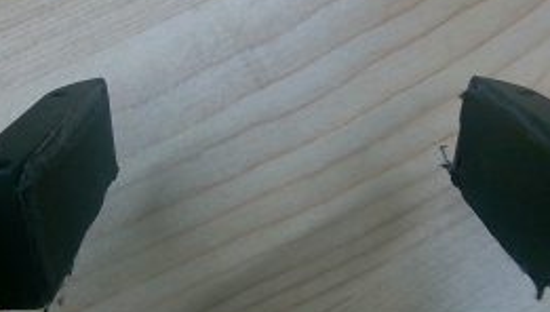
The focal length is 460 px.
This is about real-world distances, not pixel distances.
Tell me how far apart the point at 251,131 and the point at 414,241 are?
0.158 feet

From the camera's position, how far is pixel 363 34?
0.127 metres

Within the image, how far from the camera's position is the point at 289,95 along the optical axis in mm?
122

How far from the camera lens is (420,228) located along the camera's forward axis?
0.115 meters

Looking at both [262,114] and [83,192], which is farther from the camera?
[262,114]

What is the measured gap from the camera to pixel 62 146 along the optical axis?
0.249 ft

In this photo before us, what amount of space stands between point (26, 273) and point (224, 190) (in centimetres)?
5.2

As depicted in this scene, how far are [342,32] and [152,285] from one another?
0.271 feet

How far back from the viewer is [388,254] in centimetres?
11.3

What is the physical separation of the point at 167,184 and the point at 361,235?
0.162ft

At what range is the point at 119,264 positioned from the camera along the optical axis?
109 mm

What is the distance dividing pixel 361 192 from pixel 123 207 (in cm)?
5.9

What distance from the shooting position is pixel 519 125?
8.2 cm

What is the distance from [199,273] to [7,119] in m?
0.064

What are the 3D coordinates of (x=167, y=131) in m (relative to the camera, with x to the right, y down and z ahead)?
(-0.028, -0.006, 0.118)

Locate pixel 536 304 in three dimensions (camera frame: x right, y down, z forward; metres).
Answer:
(0.061, 0.035, 0.113)

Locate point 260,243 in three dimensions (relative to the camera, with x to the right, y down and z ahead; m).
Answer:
(-0.004, 0.021, 0.112)

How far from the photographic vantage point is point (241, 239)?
0.369 feet

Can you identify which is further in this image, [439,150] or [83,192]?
[439,150]

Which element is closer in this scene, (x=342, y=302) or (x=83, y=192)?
(x=83, y=192)

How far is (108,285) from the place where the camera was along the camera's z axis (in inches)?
4.26
